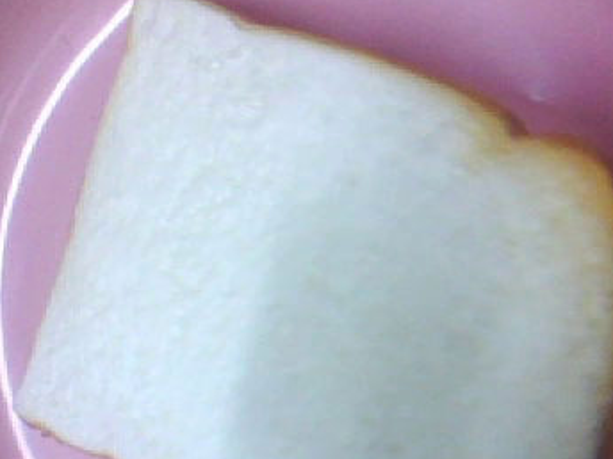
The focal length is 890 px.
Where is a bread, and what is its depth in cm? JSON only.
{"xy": [343, 303], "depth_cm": 17.8}
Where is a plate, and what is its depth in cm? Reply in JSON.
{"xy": [556, 18], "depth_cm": 17.2}
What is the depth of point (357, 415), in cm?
17.8
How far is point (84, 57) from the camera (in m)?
0.219
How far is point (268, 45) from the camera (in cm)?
18.5
